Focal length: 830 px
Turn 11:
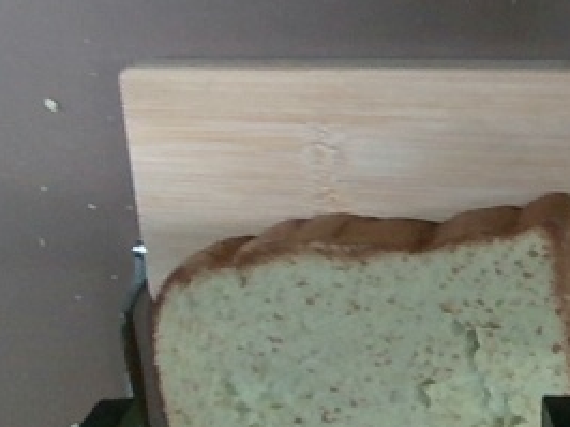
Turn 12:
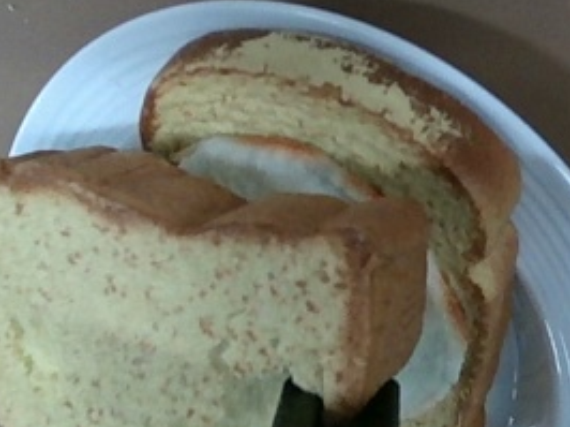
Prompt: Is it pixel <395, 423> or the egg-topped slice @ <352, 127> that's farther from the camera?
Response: egg-topped slice @ <352, 127>

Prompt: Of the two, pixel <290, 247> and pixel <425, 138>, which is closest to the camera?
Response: pixel <290, 247>

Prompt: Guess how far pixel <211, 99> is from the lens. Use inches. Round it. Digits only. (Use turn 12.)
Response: 8

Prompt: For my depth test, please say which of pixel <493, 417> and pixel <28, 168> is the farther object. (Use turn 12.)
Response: pixel <493, 417>

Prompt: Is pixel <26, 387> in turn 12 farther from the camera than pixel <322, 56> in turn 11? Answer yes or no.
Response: No.

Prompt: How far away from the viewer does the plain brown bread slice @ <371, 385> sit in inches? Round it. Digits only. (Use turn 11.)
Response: 10

